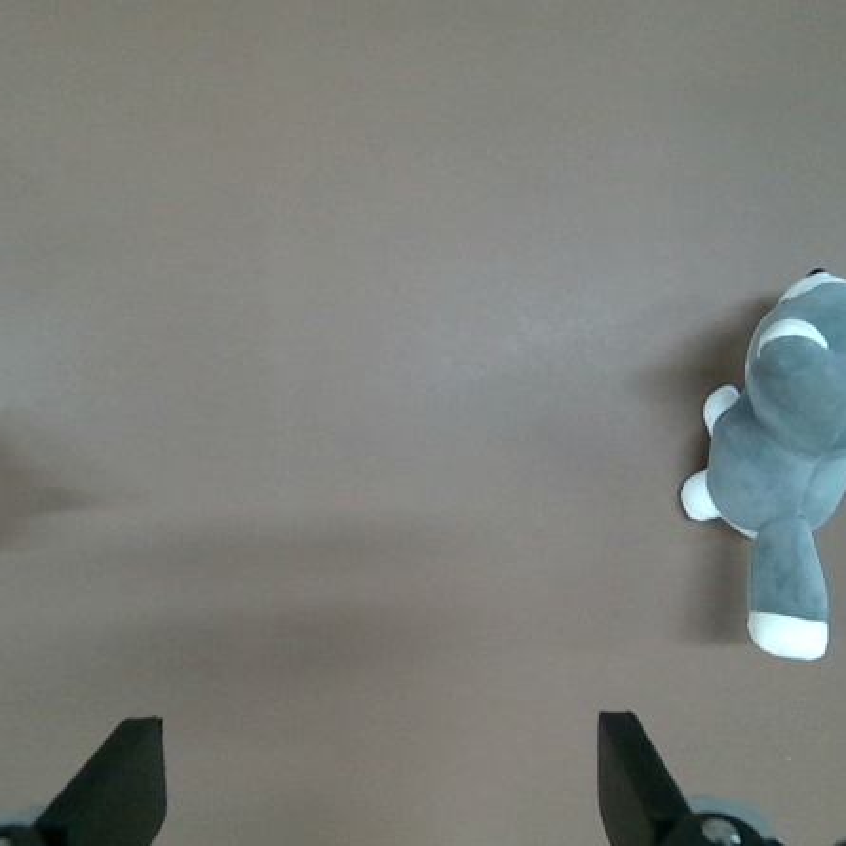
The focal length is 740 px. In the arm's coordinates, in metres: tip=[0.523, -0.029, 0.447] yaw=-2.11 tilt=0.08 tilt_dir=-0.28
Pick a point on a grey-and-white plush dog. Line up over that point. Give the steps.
Grey-and-white plush dog: at (818, 430)
Where the gripper would land: (423, 508)
Offset right in the image ≈ 0.263 m
Offset up in the image ≈ 0.061 m
Image right, in the arm's axes = (cos(yaw), sin(yaw)) = (cos(-2.11), sin(-2.11)) = (-0.513, -0.858)
Image up, in the arm's axes = (-sin(yaw), cos(yaw)) = (0.858, -0.513)
Move = offset right × image right + offset up × image up = 0.263 × (-0.513, -0.858) + 0.061 × (0.858, -0.513) = (-0.083, -0.257) m
Target = tip + move = (0.523, -0.029) + (-0.083, -0.257) = (0.440, -0.286) m
Length of the move = √((-0.083)² + (-0.257)²) = 0.270 m
Lined up already (within 0.02 m)? 0.270 ≥ 0.02, so no
